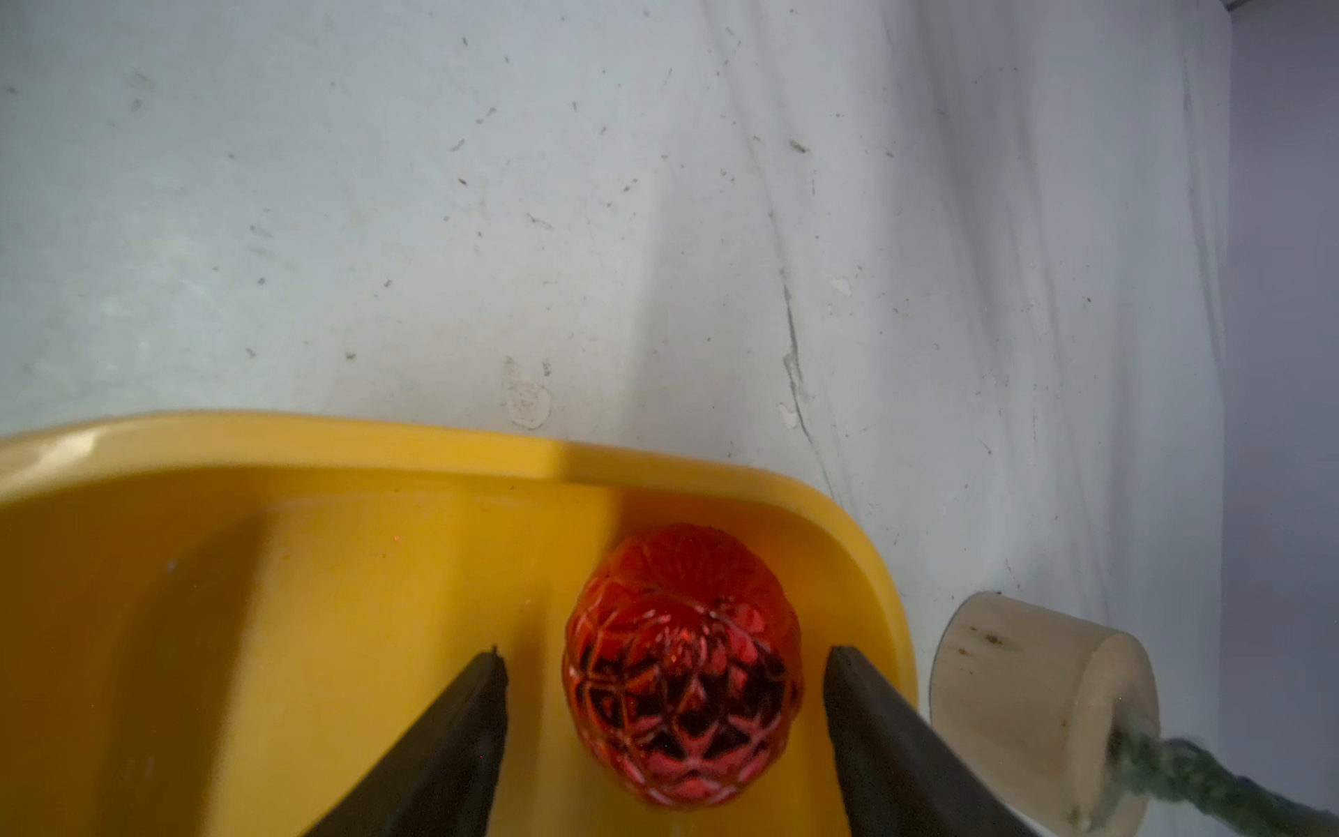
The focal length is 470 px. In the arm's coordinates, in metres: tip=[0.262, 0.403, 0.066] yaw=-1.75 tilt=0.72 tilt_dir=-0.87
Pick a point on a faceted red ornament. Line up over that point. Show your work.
Faceted red ornament: at (681, 667)
Going straight down, the gripper lands at: (662, 676)
Gap right in the image: about 0.004 m
Gap up in the image: about 0.002 m
Image right, in the arm's axes = (cos(yaw), sin(yaw)) = (cos(-1.75), sin(-1.75)) = (-0.178, -0.984)
Image up, in the arm's axes = (-sin(yaw), cos(yaw)) = (0.984, -0.178)
Move = gap right * image right + gap up * image up = 0.004 * (-0.178, -0.984) + 0.002 * (0.984, -0.178) = (0.001, -0.004) m
New position = tip + move = (0.262, 0.403) + (0.001, -0.004) = (0.263, 0.399) m
Length of the move = sqrt(0.001^2 + (-0.004)^2) = 0.004 m
Lined up already (within 0.02 m)? 0.004 < 0.02, so yes
